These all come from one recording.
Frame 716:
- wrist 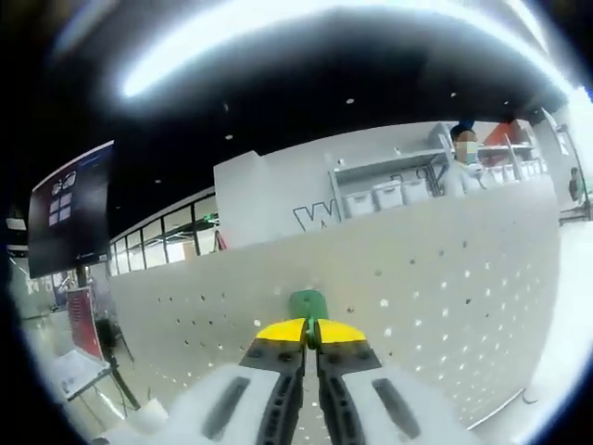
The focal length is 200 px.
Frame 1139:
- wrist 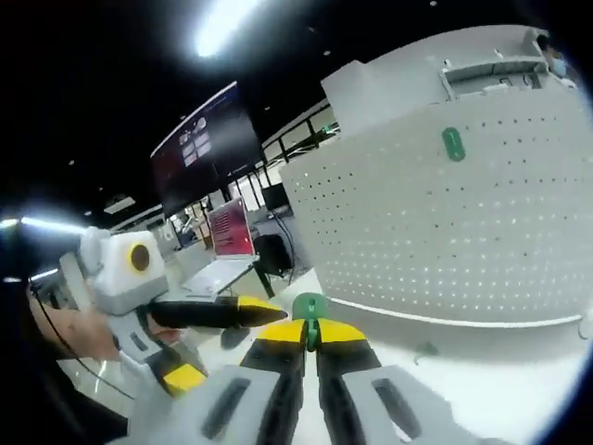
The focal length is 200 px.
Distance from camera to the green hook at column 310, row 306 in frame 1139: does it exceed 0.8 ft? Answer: No
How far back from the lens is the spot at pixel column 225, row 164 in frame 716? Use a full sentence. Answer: The camera's distance to the spot at pixel column 225, row 164 in frame 716 comes out to 9.1 ft.
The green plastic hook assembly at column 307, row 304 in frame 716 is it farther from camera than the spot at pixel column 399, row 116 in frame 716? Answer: No
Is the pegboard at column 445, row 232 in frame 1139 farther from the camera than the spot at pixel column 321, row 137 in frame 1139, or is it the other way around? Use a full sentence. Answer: Comparing how far the pegboard at column 445, row 232 in frame 1139 and the spot at pixel column 321, row 137 in frame 1139 are from the camera, the farther is the spot at pixel column 321, row 137 in frame 1139.
